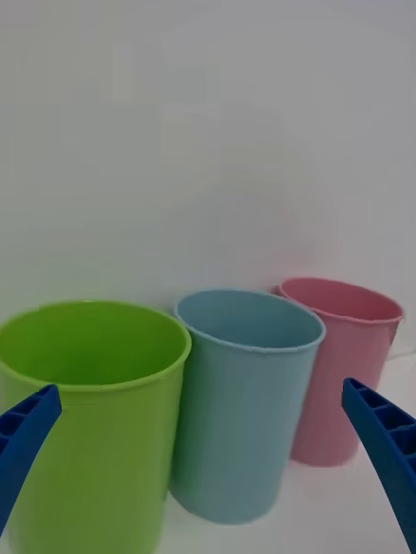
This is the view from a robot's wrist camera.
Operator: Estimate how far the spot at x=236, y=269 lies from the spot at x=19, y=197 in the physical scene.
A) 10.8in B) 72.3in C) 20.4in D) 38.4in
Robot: A
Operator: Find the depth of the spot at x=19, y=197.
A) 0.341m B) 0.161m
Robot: A
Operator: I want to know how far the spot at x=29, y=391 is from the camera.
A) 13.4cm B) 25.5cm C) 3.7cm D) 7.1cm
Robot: B
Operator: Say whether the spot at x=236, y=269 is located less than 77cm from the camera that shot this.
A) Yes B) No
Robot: A
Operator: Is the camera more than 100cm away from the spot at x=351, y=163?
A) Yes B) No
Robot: B
